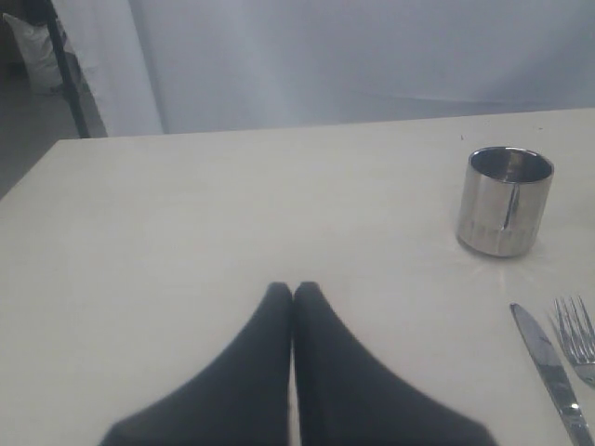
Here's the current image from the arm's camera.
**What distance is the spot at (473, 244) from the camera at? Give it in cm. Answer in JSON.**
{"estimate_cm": 41.3}

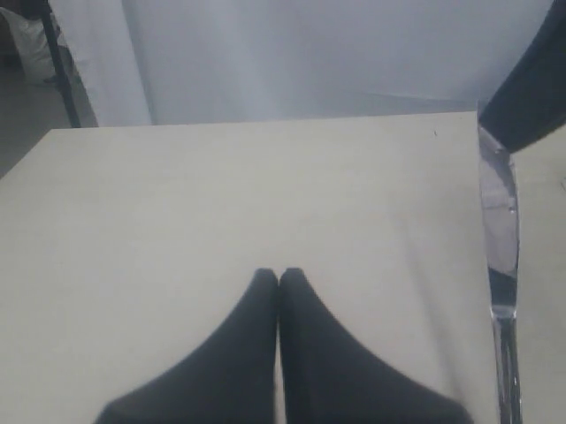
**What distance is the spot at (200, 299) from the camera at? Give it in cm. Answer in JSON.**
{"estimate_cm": 36.9}

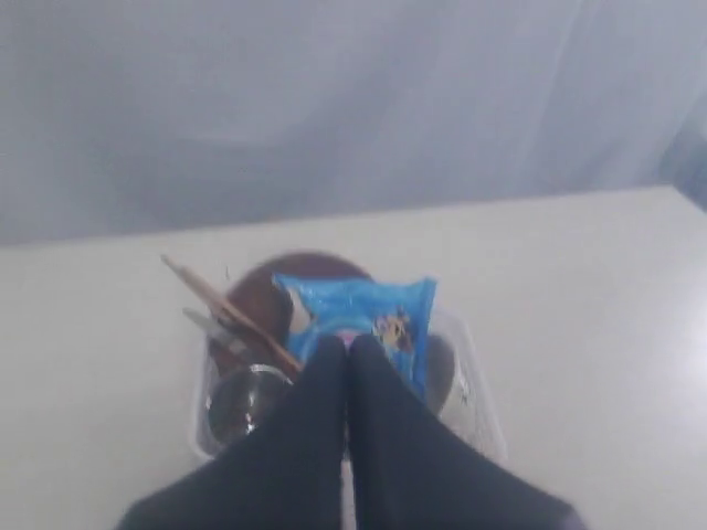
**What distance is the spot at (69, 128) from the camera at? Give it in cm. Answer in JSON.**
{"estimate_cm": 67.5}

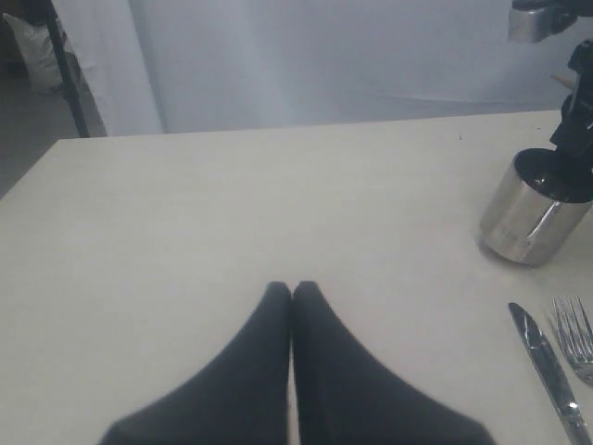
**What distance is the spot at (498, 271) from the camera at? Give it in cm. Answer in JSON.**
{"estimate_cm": 39.6}

